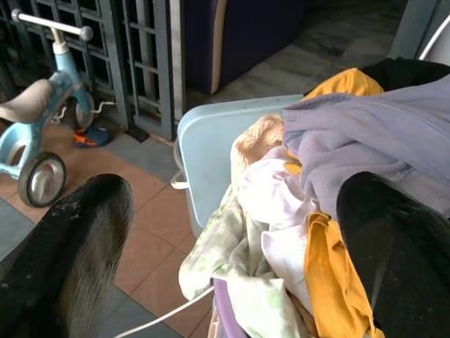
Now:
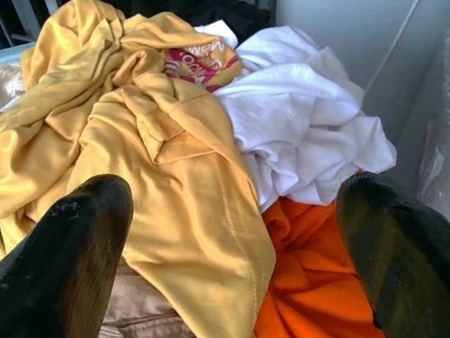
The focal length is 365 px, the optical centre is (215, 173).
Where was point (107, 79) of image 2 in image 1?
hidden
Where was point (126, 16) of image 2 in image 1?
[382, 91]
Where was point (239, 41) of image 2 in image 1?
out of view
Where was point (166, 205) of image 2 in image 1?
out of view
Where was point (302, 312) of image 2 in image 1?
out of view
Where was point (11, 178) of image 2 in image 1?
hidden
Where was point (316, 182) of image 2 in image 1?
out of view
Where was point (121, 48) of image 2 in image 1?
hidden
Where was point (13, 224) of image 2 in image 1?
hidden
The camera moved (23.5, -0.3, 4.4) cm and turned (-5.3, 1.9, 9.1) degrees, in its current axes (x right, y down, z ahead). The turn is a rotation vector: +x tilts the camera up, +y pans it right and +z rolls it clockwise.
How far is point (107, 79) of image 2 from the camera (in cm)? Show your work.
Match in image 1: hidden, so can't triangulate
Estimated depth: about 25.0 cm
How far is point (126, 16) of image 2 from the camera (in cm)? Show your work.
Match in image 1: (382, 91)
Lens distortion: small
With the camera's turn undone = (382, 91) rotated by (5.3, -1.9, -9.1) degrees = (354, 31)
Parallax in x = 354 - 126 = 228 px
Pixels from centre = 354 - 215 = 139 px
Depth = (focal length * move right - pixels from centre * move ahead) / parallax = (365 * 23.5 - 139 * 4.4) / 228 = (8577.5 - 611.6) / 228 = 7965.9 / 228 = 34.9 cm
